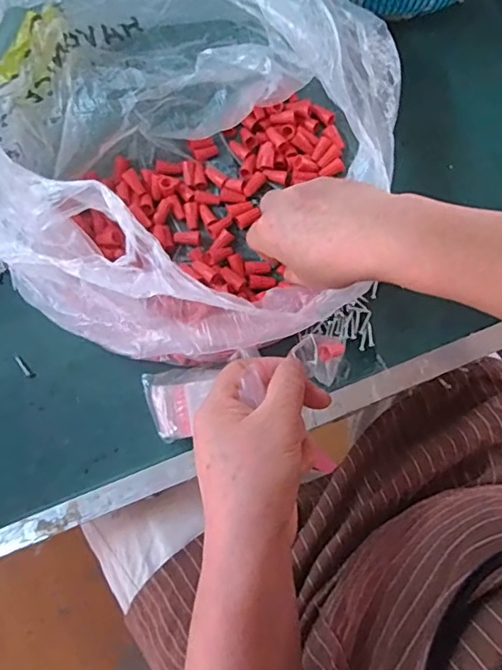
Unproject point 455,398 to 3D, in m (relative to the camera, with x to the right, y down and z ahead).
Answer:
(0.190, 0.058, 0.505)

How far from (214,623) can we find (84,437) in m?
0.214

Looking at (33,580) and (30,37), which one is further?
(33,580)

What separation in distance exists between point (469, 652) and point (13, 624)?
111.8 cm

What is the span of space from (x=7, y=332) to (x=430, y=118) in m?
0.411

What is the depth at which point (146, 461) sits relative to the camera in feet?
1.437

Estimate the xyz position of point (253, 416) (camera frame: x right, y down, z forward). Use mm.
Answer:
(1, 46, 308)

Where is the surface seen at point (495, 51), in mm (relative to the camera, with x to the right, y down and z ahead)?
(222, -258, 484)

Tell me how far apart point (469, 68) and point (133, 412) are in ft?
1.389

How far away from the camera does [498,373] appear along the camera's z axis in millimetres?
517

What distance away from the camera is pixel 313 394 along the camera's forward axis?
1.125ft

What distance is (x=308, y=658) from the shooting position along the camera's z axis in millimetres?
380

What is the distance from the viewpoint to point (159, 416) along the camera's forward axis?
423 mm

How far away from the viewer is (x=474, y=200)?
1.540 ft

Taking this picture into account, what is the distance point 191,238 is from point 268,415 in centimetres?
21.0

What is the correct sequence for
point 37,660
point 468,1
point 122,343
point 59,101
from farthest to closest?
point 37,660, point 468,1, point 59,101, point 122,343

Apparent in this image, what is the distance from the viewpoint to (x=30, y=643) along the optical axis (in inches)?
44.55

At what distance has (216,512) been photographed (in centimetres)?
29.1

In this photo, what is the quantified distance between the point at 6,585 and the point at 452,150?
116.3cm

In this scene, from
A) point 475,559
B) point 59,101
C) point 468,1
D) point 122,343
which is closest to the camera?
point 475,559

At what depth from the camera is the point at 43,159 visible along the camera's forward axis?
1.477ft

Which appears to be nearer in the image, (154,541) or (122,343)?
(122,343)

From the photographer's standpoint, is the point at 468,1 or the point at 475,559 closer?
the point at 475,559
